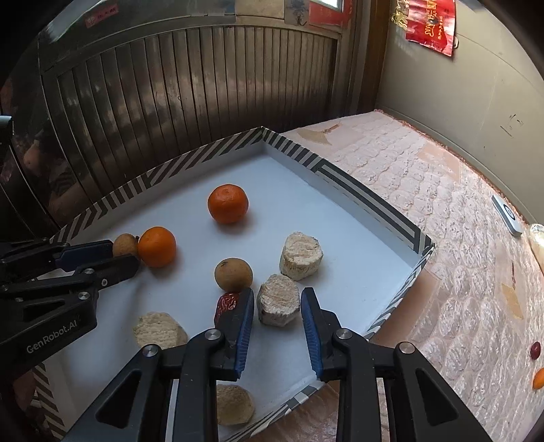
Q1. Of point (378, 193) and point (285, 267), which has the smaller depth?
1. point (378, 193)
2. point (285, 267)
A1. 2

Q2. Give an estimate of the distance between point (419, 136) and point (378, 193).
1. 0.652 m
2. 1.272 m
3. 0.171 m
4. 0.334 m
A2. 4

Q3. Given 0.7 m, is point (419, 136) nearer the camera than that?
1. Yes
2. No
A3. 1

